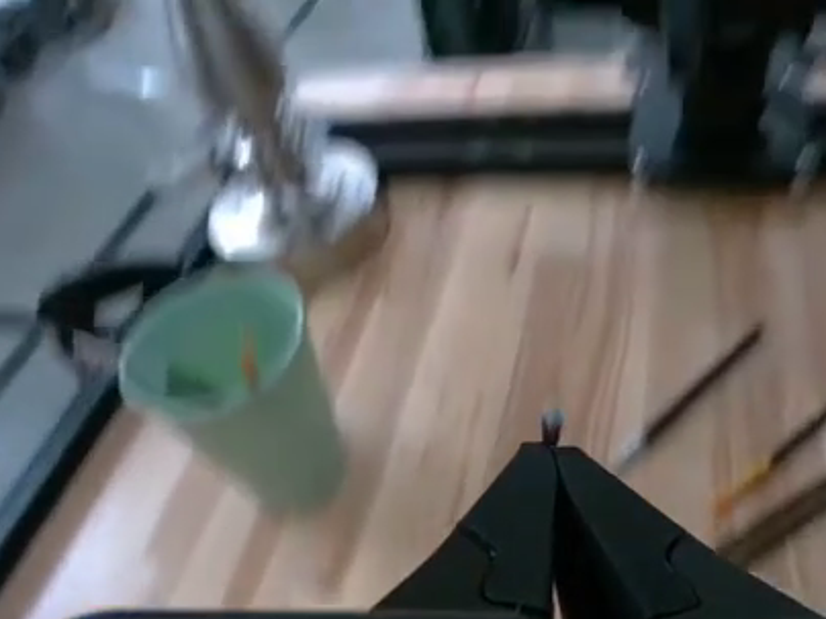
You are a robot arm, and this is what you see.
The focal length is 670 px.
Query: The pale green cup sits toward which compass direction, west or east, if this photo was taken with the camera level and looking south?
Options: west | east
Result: east
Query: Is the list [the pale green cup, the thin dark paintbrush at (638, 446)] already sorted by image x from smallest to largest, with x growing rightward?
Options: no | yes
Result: yes
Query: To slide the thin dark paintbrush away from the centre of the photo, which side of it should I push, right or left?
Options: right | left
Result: left
